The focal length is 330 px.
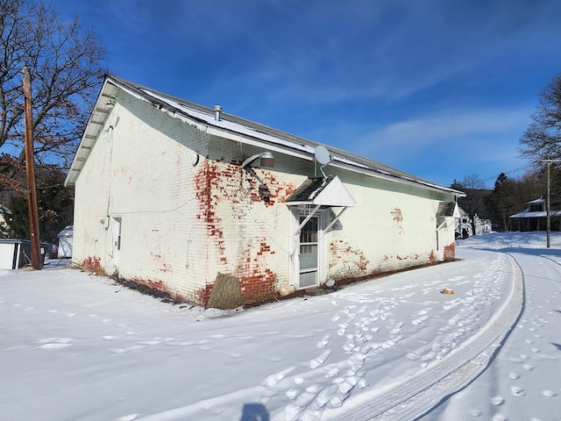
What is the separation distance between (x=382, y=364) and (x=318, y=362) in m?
0.73

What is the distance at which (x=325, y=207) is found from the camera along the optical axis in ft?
28.8

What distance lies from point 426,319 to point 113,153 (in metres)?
9.98

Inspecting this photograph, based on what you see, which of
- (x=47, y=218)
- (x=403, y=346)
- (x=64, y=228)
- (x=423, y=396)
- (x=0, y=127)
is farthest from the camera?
(x=64, y=228)

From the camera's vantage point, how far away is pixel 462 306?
659 centimetres

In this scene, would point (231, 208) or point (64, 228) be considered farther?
point (64, 228)

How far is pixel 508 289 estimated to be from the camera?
840 cm

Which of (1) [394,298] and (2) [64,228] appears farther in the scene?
(2) [64,228]

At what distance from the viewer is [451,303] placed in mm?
6902

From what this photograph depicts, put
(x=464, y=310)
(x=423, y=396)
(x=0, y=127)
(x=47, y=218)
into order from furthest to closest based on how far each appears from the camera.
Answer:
(x=47, y=218)
(x=0, y=127)
(x=464, y=310)
(x=423, y=396)

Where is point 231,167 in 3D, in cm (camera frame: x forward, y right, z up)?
(675, -100, 89)

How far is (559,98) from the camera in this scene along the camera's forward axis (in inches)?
1040

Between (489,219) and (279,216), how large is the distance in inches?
2886

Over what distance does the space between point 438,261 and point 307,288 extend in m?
9.46

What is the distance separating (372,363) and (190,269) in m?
4.22

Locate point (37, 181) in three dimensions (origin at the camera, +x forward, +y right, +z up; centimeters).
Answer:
(2192, -1625, 196)

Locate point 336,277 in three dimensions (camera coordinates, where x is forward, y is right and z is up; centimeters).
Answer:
(926, 157, -189)

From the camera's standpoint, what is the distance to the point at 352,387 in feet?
10.5

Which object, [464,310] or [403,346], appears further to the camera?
[464,310]

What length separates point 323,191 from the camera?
728cm

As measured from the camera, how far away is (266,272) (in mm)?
7324

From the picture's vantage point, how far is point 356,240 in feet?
32.9

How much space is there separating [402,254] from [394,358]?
9.04m
